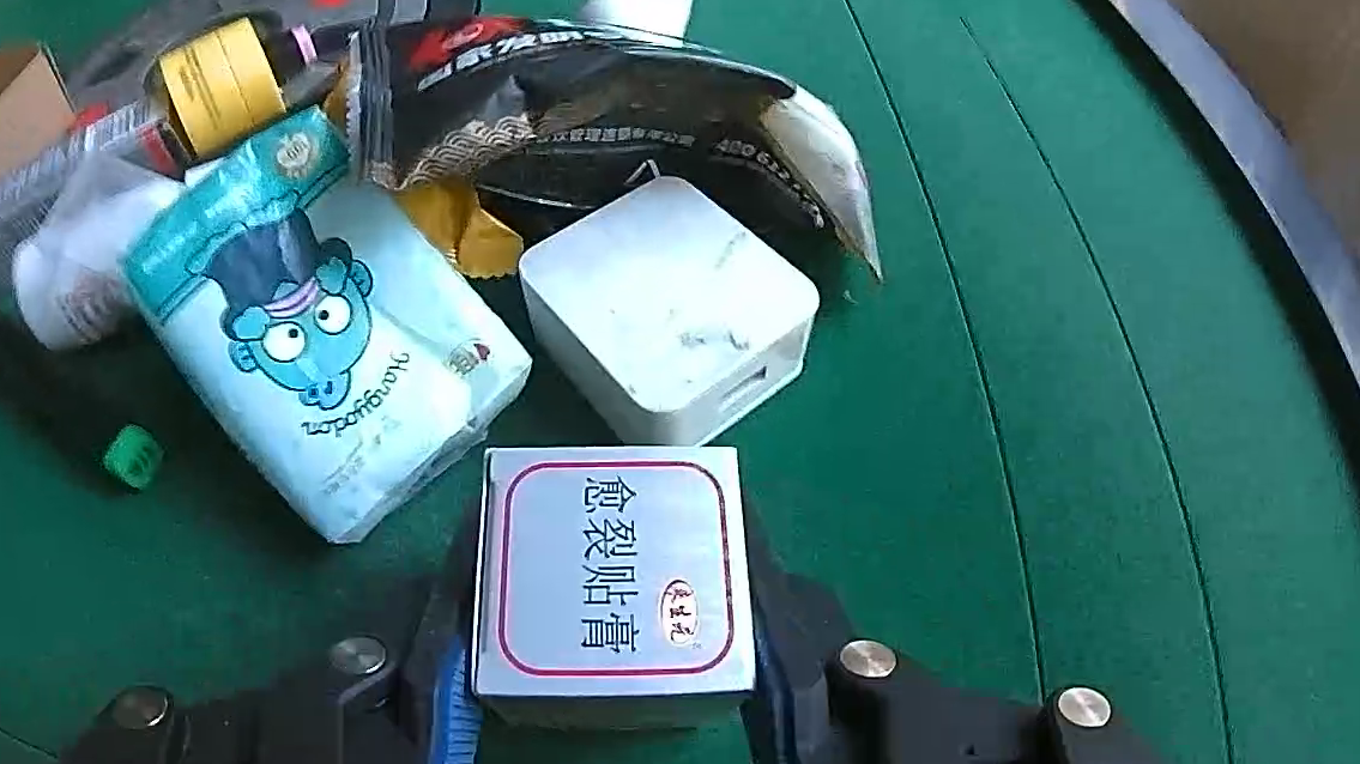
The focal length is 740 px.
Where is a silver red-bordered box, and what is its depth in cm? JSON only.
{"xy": [612, 575], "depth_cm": 8.8}
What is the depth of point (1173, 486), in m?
0.132
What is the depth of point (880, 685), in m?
0.071
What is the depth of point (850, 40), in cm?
24.4
